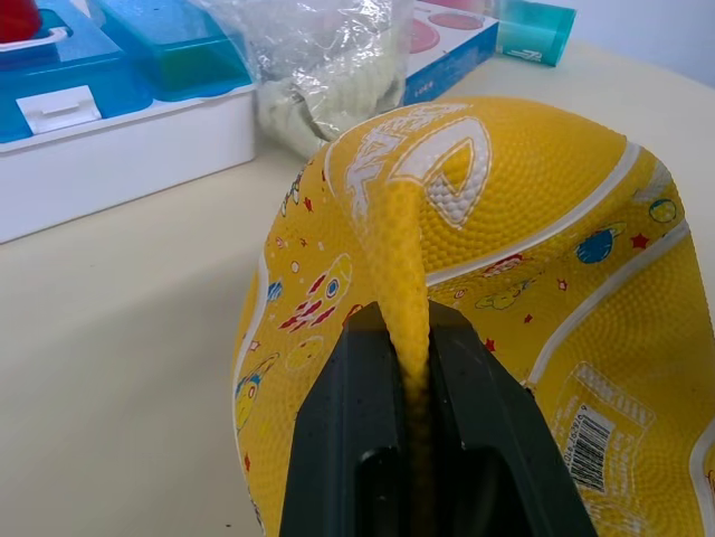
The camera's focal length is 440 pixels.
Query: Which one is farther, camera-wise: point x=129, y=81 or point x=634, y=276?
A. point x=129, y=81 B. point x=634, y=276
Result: A
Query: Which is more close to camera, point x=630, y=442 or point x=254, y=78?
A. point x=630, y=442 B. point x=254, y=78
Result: A
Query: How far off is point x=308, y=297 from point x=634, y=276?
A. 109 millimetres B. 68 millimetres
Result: A
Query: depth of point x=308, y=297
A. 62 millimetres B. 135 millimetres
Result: B
